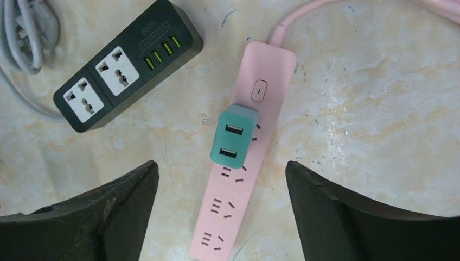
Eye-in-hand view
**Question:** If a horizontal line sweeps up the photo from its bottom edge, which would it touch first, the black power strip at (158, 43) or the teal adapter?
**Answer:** the teal adapter

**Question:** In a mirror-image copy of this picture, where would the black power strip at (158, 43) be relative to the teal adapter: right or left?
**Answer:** right

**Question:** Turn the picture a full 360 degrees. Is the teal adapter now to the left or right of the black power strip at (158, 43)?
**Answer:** right

